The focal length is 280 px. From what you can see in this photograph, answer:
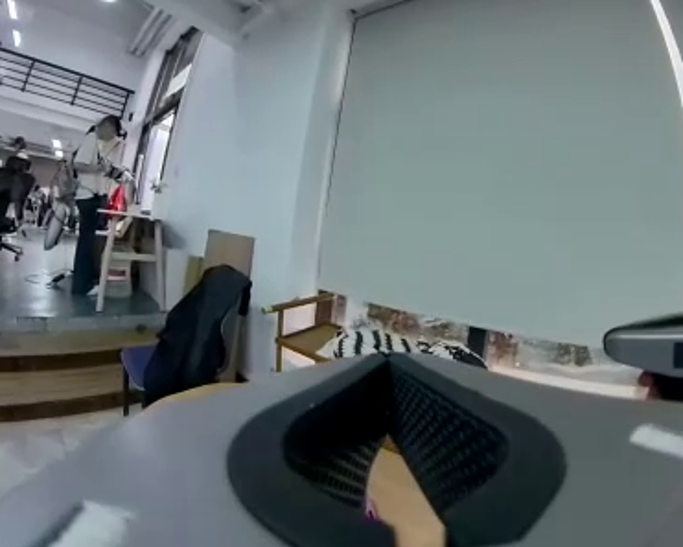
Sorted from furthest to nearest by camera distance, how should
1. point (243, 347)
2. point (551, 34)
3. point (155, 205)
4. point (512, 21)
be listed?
point (155, 205) > point (243, 347) > point (512, 21) > point (551, 34)

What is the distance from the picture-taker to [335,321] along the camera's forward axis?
1788 millimetres

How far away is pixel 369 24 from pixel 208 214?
1.774 meters

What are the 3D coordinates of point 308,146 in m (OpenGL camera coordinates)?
(-0.194, 0.676, -1.408)

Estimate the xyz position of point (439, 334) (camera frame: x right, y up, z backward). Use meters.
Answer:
(0.525, -0.348, -1.483)

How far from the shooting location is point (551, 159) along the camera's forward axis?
2.725 ft

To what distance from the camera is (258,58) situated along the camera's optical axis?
1.715 metres

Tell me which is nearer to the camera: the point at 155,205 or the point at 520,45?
the point at 520,45

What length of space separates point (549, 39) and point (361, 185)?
1169 millimetres

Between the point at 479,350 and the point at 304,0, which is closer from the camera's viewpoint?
the point at 479,350

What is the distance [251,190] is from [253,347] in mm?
960

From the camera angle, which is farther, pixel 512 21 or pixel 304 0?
pixel 304 0

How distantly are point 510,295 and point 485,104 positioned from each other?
84.4cm

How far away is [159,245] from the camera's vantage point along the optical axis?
2044 mm

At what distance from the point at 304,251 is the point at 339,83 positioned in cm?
104.3

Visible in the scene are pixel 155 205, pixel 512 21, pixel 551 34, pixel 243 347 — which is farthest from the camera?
pixel 155 205

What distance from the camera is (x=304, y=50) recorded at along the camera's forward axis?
4.590ft

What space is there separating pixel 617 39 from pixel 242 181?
2200 mm

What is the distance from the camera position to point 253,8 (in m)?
1.685

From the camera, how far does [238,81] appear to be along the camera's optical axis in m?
1.876

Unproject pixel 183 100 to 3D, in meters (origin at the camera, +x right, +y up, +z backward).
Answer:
(-1.906, 1.886, -2.676)

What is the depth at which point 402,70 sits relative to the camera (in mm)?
1210

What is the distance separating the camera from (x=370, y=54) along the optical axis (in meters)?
1.330
